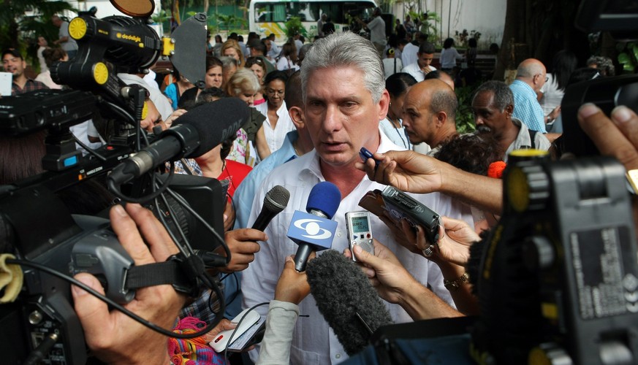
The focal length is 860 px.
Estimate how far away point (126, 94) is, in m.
1.479
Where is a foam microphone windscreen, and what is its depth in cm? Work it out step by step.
Pixel: (346, 299)
Edges: (321, 255), (368, 343)
Size in the image = √((368 − 321)² + (343 − 255)²) = 100 px
Actual size ≈ 16.9 cm
Distance = focal length × actual size / size in the image = 860 × 16.9 / 100 = 145.3 cm
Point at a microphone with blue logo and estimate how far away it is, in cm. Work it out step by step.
Pixel: (315, 223)
Edges: (297, 270), (331, 182)
Size in the image = √((331 − 297)² + (270 − 182)²) = 94 px
Actual size ≈ 18.5 cm
Distance = focal length × actual size / size in the image = 860 × 18.5 / 94 = 169.3 cm
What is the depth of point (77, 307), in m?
1.300
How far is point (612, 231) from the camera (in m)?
0.988
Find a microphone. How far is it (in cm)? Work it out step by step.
Pixel: (186, 137)
Edges: (109, 178), (245, 105)
Size in the image = √((245 − 109)² + (178 − 105)²) = 154 px
Actual size ≈ 25.9 cm
Distance = focal length × actual size / size in the image = 860 × 25.9 / 154 = 144.6 cm
